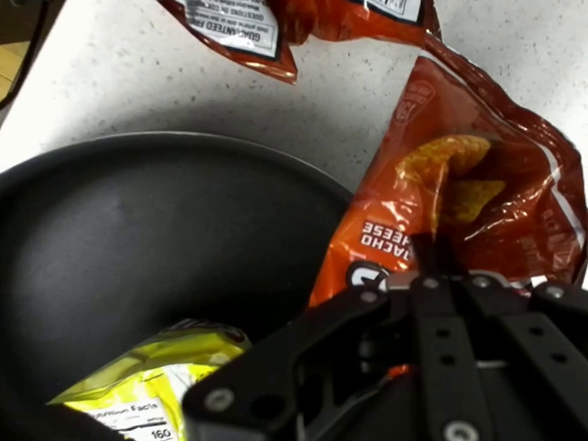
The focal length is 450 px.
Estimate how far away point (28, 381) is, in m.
0.291
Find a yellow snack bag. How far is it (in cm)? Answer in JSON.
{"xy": [128, 395], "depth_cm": 24.1}
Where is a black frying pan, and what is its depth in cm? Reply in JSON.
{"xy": [145, 230], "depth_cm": 27.6}
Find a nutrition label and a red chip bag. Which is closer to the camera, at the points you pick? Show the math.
Nutrition label: pixel (237, 22), depth ≈ 19.7 cm
Red chip bag: pixel (471, 179), depth ≈ 16.1 cm
Compare the depths: 16.1 < 19.7
Closer: red chip bag
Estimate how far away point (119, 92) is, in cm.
24.4
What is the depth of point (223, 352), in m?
0.253
